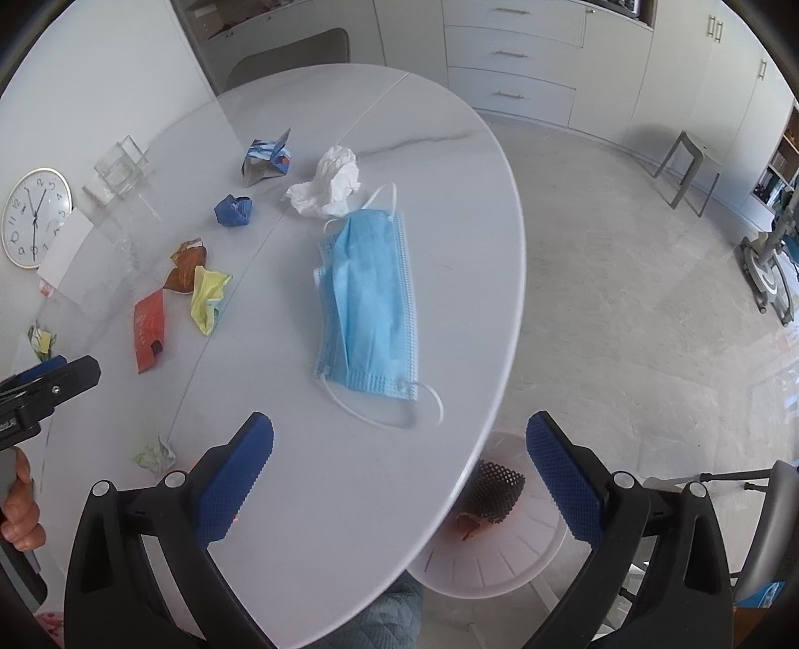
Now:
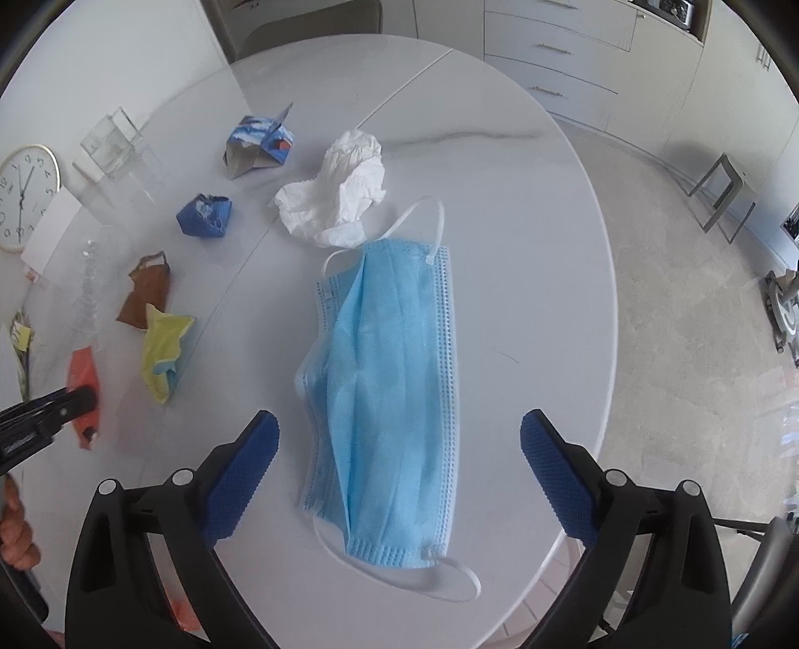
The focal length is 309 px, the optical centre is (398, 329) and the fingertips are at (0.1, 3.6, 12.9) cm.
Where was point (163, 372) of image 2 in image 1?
[212, 308]
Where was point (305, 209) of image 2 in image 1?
[307, 199]
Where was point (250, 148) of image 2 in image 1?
[259, 164]
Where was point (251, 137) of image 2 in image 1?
[262, 154]
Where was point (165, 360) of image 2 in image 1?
[213, 299]
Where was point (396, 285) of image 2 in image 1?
[369, 227]
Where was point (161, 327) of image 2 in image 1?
[208, 279]
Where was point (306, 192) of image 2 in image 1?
[306, 189]
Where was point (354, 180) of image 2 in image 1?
[339, 177]
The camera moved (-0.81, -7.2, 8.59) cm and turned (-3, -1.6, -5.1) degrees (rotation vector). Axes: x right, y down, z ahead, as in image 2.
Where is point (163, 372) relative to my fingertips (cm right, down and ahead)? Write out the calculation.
Same point in image 1: (212, 308)
Lens distortion: too large to triangulate
Depth by eye ≈ 14.7 cm
Right of the camera ≈ -14.5 cm
Down from the camera ≈ 2.7 cm
Offset = (right, down, depth) − fingertips = (-14.5, 2.7, 14.7) − (0.1, 3.6, 12.9) = (-14.6, -0.9, 1.8) cm
Is that point where the fingertips would close? no
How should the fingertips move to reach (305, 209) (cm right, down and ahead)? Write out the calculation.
Same point in image 1: (307, 199)
Lens distortion: too large to triangulate
Depth by eye ≈ 18.7 cm
Right of the camera ≈ -6.2 cm
Down from the camera ≈ -8.0 cm
Offset = (right, down, depth) − fingertips = (-6.2, -8.0, 18.7) − (0.1, 3.6, 12.9) = (-6.3, -11.6, 5.8) cm
Is that point where the fingertips would close? no
